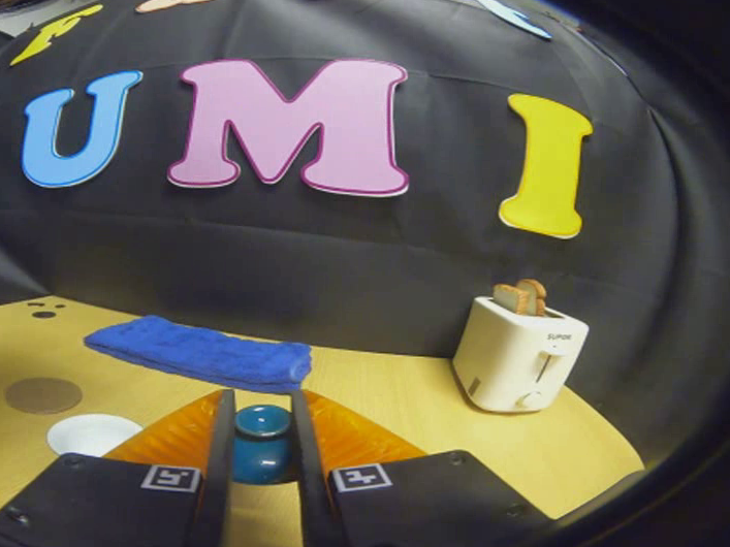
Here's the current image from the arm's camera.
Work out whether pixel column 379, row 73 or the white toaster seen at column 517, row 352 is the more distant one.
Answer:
Pixel column 379, row 73.
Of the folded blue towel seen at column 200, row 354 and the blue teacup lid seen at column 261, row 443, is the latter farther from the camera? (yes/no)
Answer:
No.
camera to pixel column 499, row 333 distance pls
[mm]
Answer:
~370 mm.
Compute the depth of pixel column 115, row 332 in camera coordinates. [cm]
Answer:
~37.2 cm.
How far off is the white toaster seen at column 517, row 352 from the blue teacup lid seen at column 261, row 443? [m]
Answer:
~0.343 m.
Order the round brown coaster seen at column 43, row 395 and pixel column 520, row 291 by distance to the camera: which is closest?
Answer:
The round brown coaster seen at column 43, row 395.
